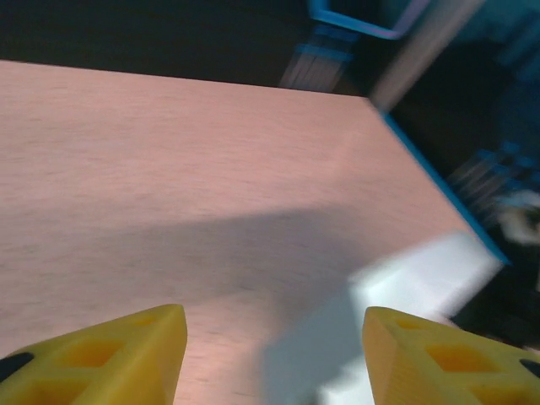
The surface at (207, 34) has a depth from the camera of 48.8 centimetres.
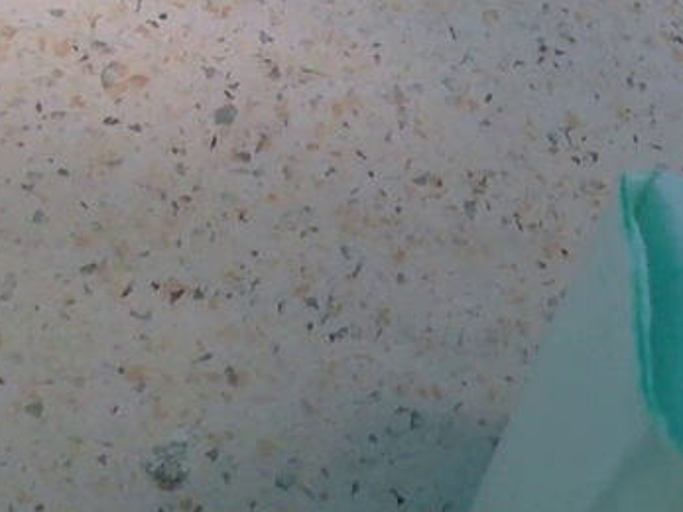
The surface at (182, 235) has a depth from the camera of 15.4 centimetres.
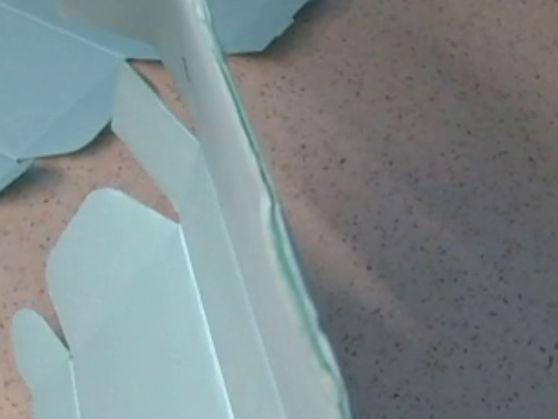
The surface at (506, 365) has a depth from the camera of 35.4 centimetres.
